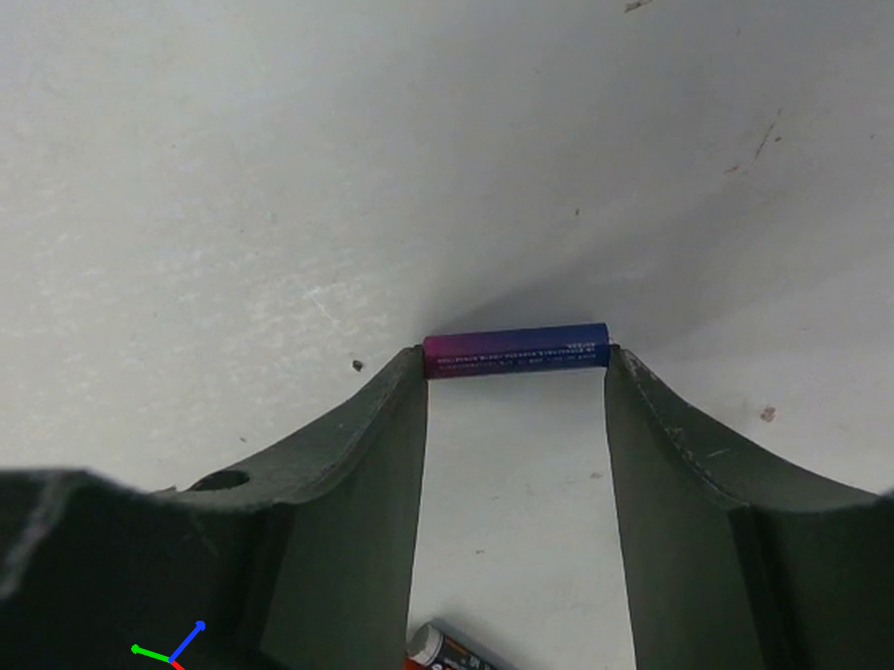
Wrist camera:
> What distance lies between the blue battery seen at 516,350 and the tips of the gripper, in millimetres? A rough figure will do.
The gap is 6 mm.
